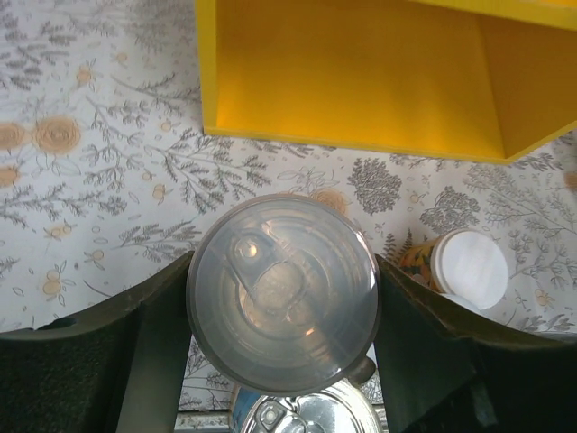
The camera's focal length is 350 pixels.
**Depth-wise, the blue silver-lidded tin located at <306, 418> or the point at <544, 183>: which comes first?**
Pretty sure it's the blue silver-lidded tin located at <306, 418>.

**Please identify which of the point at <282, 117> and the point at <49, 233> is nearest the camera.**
That would be the point at <49, 233>.

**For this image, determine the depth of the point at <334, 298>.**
It's 0.112 m away.

